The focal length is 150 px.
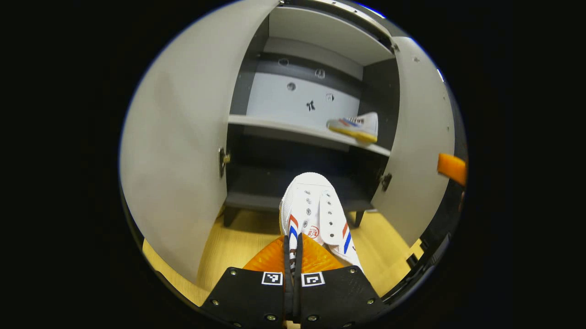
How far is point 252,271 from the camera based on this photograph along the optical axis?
5.7 cm

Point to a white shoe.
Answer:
(316, 214)

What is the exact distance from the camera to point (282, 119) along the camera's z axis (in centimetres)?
30.3

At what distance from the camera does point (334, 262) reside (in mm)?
76

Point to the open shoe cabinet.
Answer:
(293, 132)
